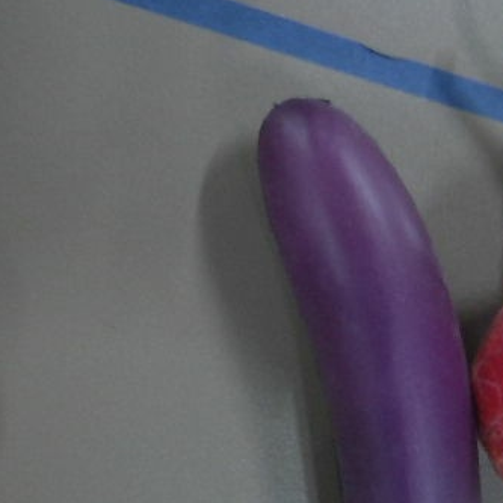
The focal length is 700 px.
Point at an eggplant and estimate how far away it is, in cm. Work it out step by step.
Position in the image: (361, 266)
Endpoints: (321, 377), (462, 346)
Size in the image = √((462 - 321)² + (377 - 346)²) = 144 px
True size ≈ 4.0 cm
Distance = focal length · true size / size in the image = 700 · 4.0 / 144 = 19.4 cm
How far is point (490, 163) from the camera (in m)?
0.225
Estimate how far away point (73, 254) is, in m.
0.200
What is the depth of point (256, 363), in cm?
21.5
